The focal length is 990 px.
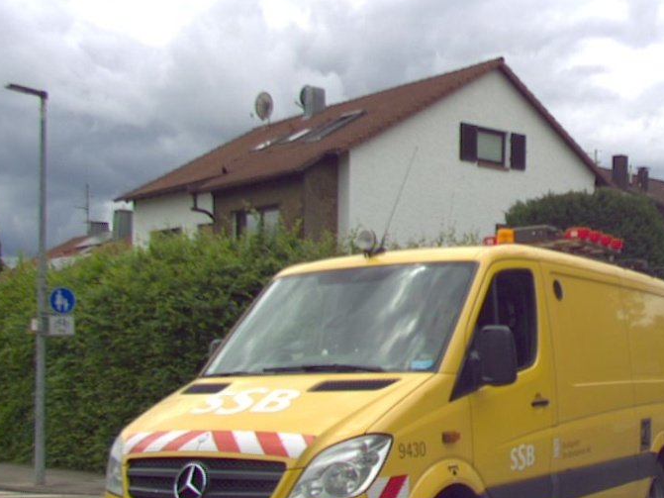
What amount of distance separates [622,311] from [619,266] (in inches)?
66.3

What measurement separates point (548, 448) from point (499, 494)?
2.41 ft

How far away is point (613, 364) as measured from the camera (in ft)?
23.6

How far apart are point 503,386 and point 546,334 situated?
96 cm

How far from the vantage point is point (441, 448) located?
5.15 meters

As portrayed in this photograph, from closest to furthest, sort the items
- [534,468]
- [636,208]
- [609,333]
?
1. [534,468]
2. [609,333]
3. [636,208]

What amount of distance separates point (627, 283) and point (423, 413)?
11.1ft

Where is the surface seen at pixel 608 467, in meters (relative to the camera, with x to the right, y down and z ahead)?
(2.01, 1.53, 6.87)

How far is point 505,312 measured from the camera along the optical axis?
5.93 meters

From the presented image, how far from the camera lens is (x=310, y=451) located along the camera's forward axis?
4.99m

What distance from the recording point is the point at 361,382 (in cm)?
553

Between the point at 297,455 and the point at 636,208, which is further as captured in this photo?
the point at 636,208

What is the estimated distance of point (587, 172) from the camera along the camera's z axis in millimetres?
30040

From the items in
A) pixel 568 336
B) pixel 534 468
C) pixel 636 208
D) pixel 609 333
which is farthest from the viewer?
pixel 636 208

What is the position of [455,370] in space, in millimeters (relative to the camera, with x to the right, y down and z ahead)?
(726, 679, 5651)

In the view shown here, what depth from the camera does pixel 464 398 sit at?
17.8 ft

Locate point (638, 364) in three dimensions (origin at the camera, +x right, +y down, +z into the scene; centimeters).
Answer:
(250, 90, 770)

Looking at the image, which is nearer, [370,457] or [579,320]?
[370,457]

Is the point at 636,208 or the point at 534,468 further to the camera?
the point at 636,208

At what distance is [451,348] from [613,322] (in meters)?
1.46

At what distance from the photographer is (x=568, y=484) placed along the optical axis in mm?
6371

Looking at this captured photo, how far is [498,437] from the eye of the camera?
5640 millimetres

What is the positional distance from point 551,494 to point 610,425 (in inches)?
41.7
